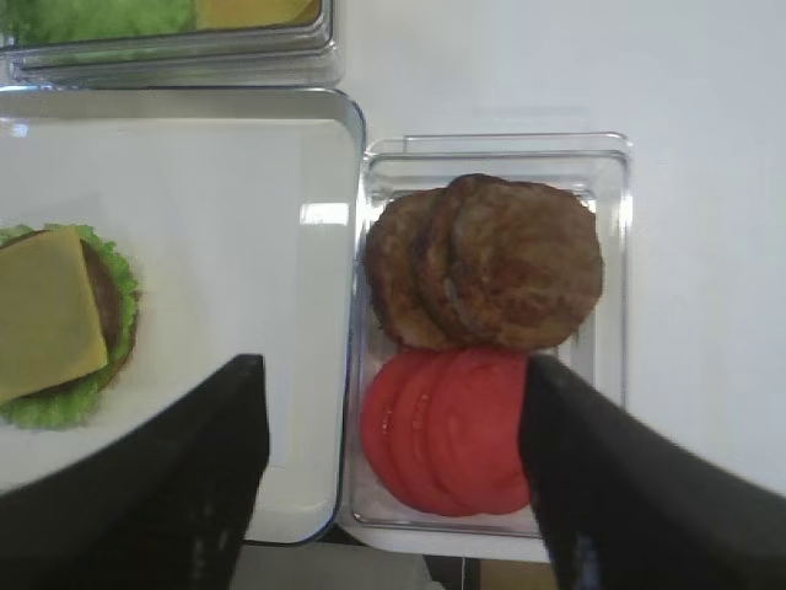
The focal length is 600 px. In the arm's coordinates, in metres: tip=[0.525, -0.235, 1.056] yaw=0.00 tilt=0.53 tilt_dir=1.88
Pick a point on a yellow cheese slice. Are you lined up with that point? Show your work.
Yellow cheese slice: pixel (53, 344)
Spot straight below the gripper: (458, 371)
Error right in the image: about -0.215 m
Error up in the image: about 0.014 m
Image right, in the arm's axes = (cos(yaw), sin(yaw)) = (cos(0.00), sin(0.00)) = (1.000, 0.000)
Image up, in the arm's axes = (-sin(yaw), cos(yaw)) = (0.000, 1.000)
Move = error right * image right + error up * image up = -0.215 * (1.000, 0.000) + 0.014 * (0.000, 1.000) = (-0.215, 0.014) m
New position = tip + move = (0.525, -0.235) + (-0.215, 0.014) = (0.310, -0.221) m
Distance to move = sqrt((-0.215)^2 + 0.014^2) = 0.215 m
Lined up (within 0.02 m)? 0.215 >= 0.02, so no
